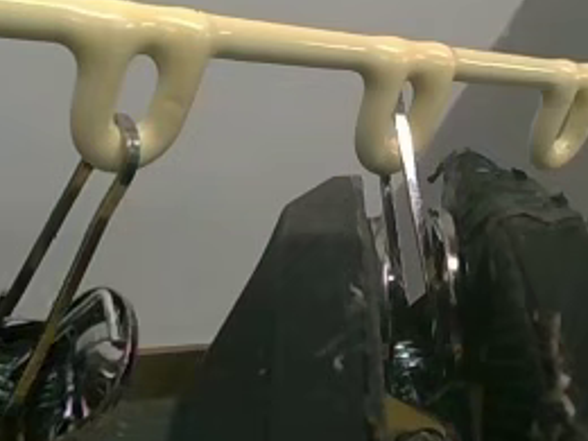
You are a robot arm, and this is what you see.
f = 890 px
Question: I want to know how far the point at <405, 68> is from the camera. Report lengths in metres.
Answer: Roughly 0.107 meters.

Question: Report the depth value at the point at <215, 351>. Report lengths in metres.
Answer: I'd estimate 0.072 meters.

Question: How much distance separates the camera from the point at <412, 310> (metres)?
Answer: That's 0.093 meters.

